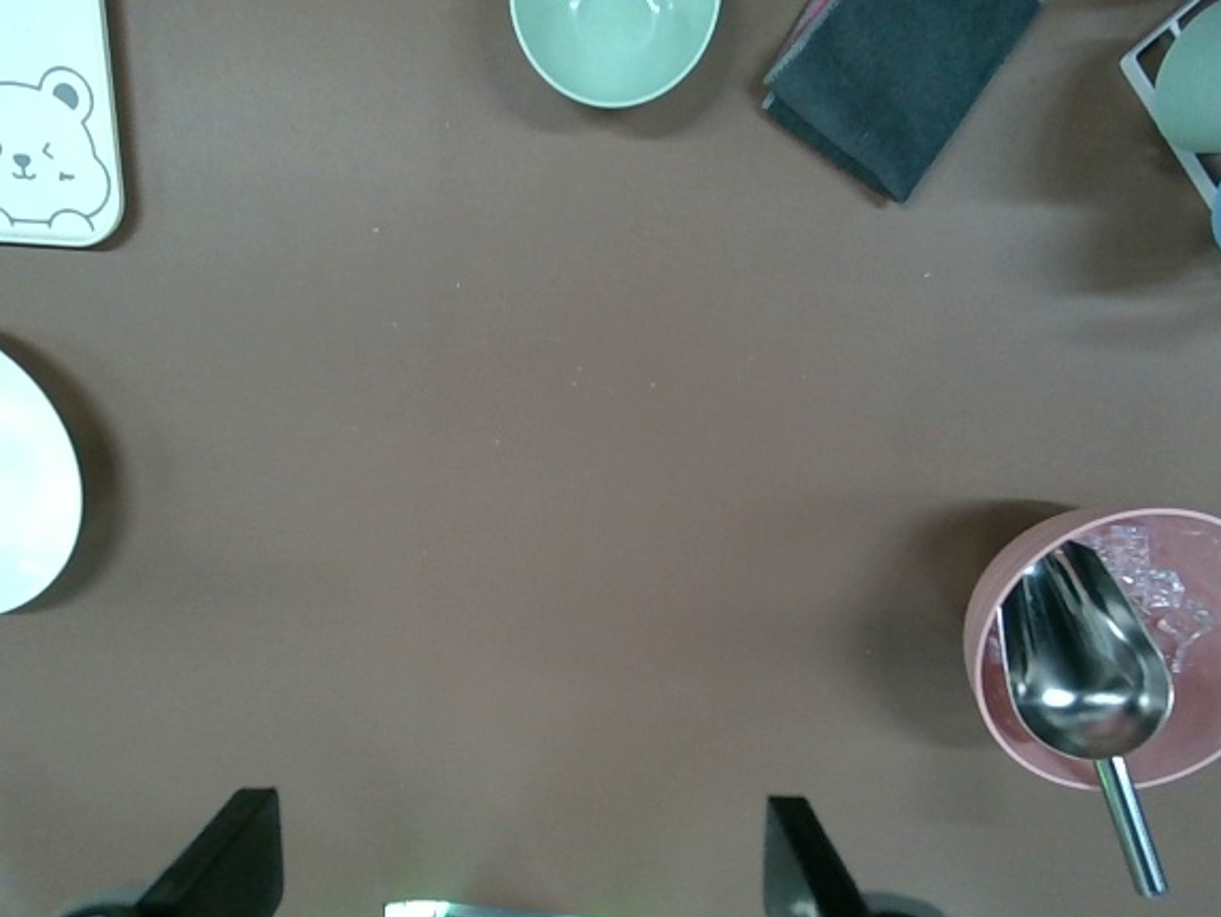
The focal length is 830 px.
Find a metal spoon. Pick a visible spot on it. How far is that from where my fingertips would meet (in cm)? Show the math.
Where the fingertips would meet: pixel (529, 814), depth ≈ 16.4 cm
Metal spoon: pixel (1092, 686), depth ≈ 54.9 cm
Ahead = object depth − fingertip depth = 54.9 − 16.4 = 38.5 cm
Right of the fingertips ≈ 35.3 cm
Down from the fingertips ≈ 5.6 cm
Total distance = √(ahead² + right² + down²) = √(38.5² + 35.3² + 5.6²) = 52.5 cm
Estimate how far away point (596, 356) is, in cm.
57.6
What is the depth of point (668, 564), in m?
0.618
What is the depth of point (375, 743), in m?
0.671
